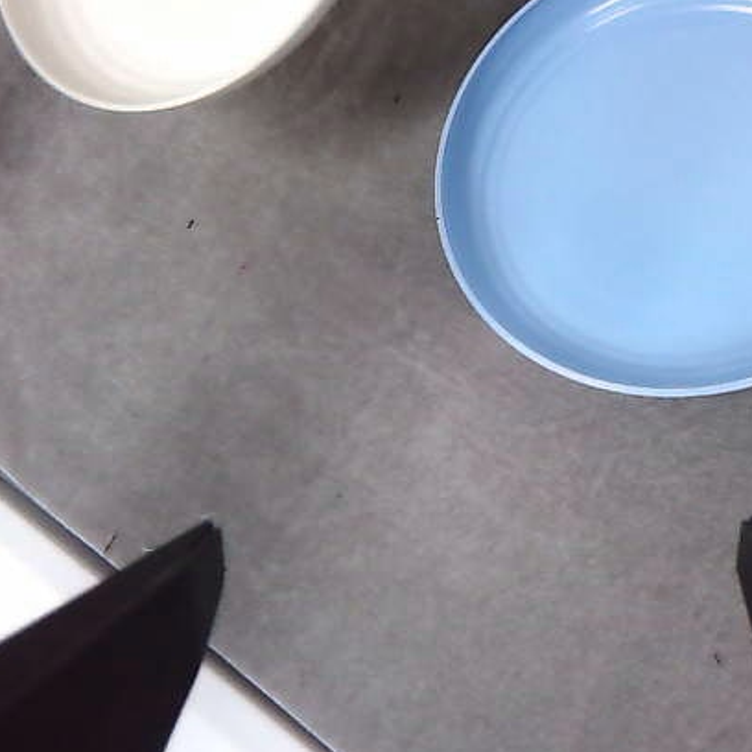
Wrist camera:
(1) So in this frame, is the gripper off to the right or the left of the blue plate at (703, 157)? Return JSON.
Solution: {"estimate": "left"}
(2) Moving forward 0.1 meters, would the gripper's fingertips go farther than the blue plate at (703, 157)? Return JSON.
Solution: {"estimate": false}
